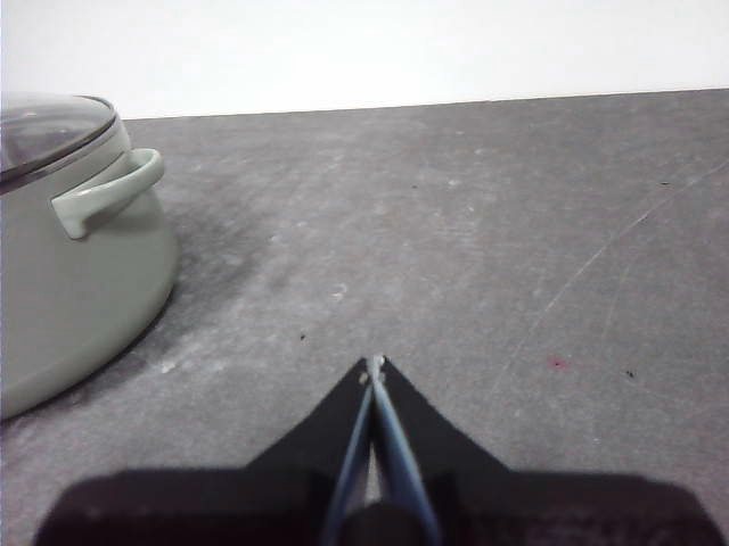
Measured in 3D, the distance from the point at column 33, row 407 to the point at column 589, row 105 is 67 cm.
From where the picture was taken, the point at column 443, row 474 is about 7 cm away.
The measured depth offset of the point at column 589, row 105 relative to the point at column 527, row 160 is 12 cm.
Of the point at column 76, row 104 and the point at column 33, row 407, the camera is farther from the point at column 76, row 104.
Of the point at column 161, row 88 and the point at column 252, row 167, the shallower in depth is the point at column 252, row 167.
